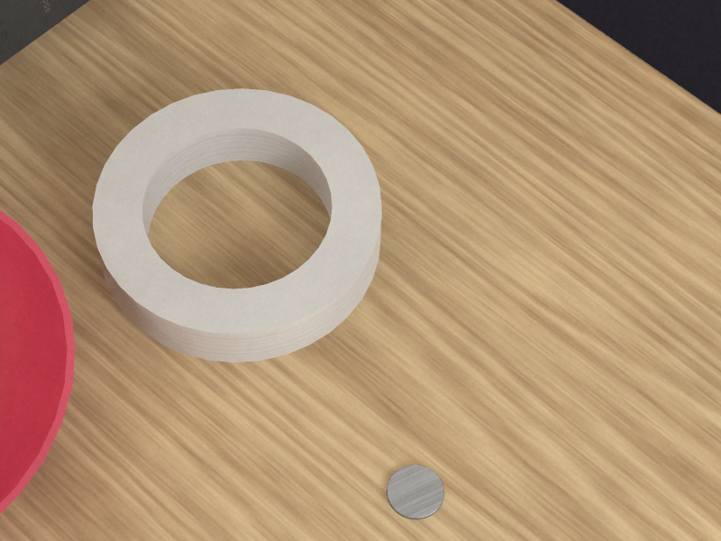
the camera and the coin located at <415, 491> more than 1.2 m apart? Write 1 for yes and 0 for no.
0
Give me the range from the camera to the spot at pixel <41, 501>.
The spot at pixel <41, 501> sits about 0.680 m away.
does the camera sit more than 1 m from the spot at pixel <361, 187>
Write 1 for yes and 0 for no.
0
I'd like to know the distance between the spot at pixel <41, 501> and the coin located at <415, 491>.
The distance is about 0.142 m.
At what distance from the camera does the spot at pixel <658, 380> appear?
About 0.708 m from the camera.
